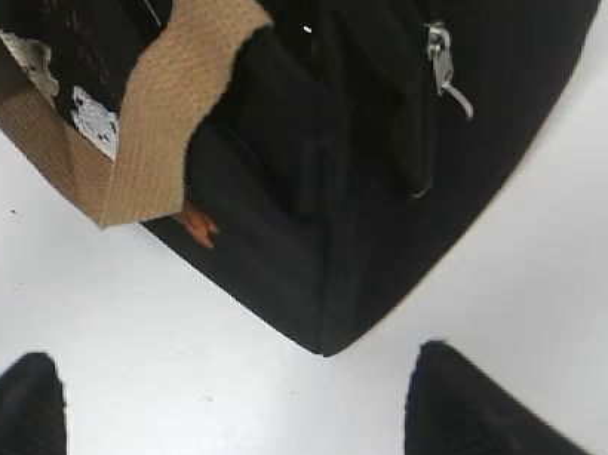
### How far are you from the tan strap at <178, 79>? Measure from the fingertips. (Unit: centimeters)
12.1

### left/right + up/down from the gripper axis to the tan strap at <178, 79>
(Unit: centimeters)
left 1.5, up 3.2

